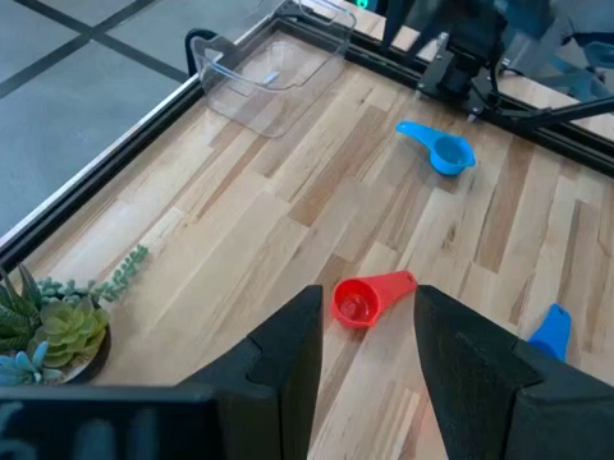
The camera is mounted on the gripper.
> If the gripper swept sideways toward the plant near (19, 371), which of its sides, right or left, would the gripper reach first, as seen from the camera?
Right.
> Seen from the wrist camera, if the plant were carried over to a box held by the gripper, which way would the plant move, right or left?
Right.
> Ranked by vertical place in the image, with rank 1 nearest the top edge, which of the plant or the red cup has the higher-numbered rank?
The plant.
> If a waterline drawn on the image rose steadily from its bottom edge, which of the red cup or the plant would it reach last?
The red cup.
